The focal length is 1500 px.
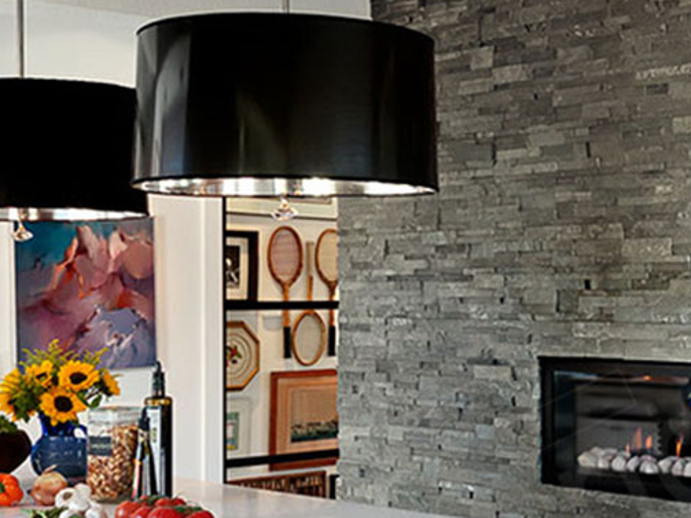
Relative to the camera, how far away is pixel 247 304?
6991mm

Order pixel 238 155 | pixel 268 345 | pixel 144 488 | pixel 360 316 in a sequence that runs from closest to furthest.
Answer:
pixel 238 155
pixel 144 488
pixel 360 316
pixel 268 345

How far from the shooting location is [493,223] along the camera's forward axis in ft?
15.7

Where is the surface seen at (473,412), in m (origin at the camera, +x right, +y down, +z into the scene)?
(0.41, 0.49, 4.80)

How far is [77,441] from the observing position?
3920 millimetres

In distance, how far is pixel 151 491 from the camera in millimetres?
3649

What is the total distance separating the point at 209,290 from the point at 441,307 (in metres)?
1.40

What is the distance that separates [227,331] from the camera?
6913 mm

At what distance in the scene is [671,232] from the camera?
164 inches

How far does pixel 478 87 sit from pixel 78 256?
1.75 meters

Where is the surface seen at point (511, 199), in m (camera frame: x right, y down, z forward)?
(0.52, -0.19, 4.71)

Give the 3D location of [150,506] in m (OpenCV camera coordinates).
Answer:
(-0.41, 0.53, 3.33)

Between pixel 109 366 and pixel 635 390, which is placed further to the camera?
pixel 109 366

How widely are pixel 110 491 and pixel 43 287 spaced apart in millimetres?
2139

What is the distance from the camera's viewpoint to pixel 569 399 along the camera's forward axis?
4.50 m

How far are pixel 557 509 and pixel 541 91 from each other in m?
1.28

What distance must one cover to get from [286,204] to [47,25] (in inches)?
95.9

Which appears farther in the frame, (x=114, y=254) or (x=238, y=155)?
(x=114, y=254)

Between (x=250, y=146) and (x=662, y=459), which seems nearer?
(x=250, y=146)

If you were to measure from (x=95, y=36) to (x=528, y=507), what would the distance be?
2.41 m

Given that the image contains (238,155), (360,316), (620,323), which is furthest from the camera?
(360,316)

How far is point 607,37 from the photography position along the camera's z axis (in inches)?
172

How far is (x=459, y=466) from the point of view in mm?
4847
